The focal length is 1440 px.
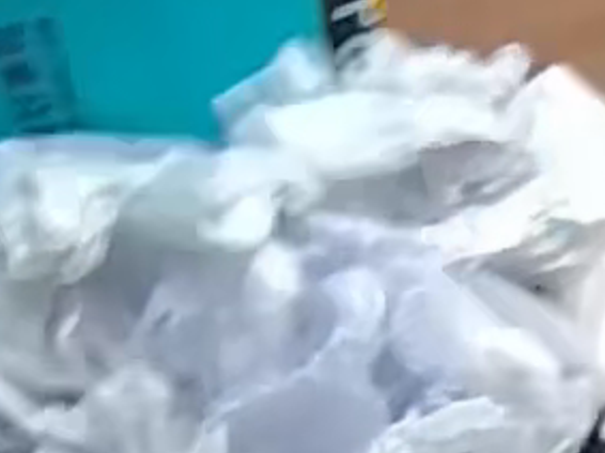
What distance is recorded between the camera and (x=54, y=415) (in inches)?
26.84

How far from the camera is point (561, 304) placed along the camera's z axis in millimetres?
719

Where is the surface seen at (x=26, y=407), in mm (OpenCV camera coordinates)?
(-128, 84, 678)

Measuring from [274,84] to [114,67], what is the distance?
0.271ft

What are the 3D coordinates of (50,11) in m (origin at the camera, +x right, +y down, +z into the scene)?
(-0.123, -0.105, 0.731)

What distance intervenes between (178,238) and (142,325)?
0.156 ft

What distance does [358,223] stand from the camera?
68.5 centimetres

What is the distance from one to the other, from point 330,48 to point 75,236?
19.0 cm

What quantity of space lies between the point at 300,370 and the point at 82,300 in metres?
0.13

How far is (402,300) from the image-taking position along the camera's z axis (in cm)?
66.9

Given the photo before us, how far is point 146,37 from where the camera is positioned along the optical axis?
0.75 metres

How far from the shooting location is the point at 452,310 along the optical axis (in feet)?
2.22

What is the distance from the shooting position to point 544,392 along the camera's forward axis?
660 millimetres

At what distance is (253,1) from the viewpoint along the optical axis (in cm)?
75.4

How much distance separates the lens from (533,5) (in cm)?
129.6

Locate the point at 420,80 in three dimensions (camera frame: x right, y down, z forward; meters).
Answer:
(0.061, -0.075, 0.748)
